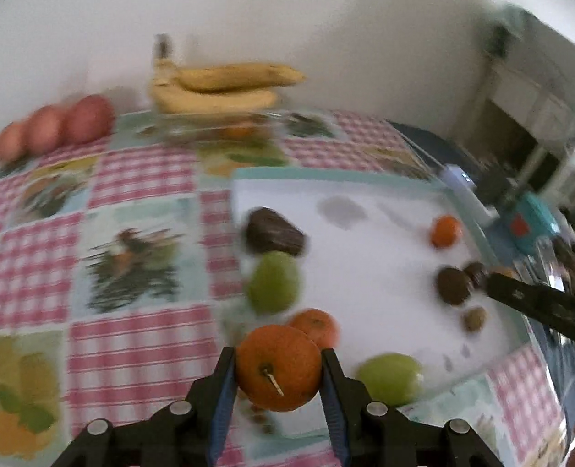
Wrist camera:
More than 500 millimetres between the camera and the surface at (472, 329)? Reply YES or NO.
NO
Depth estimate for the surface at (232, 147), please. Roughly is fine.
35 centimetres
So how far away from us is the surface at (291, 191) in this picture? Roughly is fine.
29 centimetres
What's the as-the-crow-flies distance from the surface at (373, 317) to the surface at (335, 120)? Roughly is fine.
37 centimetres
